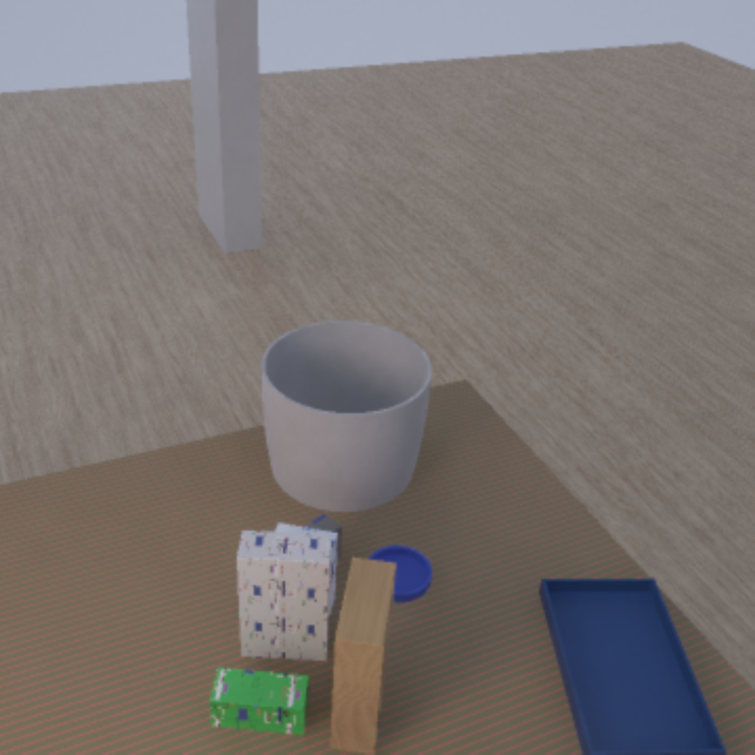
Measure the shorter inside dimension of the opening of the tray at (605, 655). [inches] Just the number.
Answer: 4.8
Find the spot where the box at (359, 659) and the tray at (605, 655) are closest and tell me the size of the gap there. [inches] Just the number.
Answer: 7.1
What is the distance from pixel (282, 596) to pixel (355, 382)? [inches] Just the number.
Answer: 16.5
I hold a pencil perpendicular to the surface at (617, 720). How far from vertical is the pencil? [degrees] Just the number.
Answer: 0
